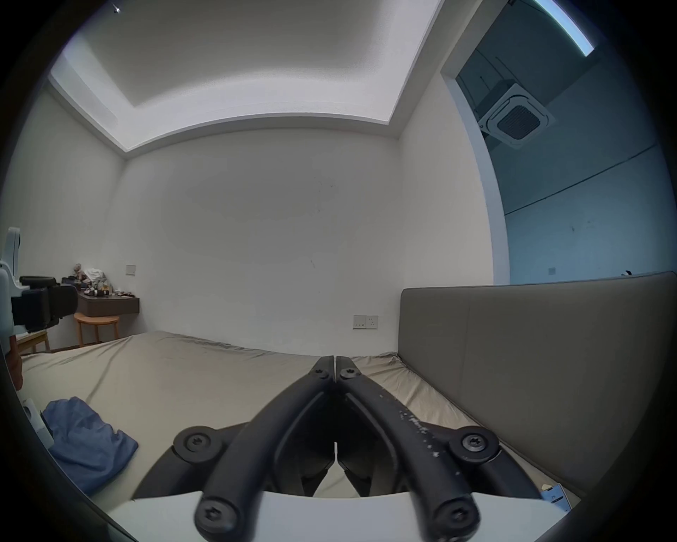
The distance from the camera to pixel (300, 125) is 1.47 meters.
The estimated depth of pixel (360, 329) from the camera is 1.38 meters.
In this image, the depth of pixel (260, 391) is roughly 0.75 meters.
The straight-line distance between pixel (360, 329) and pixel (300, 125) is 1.79 meters.
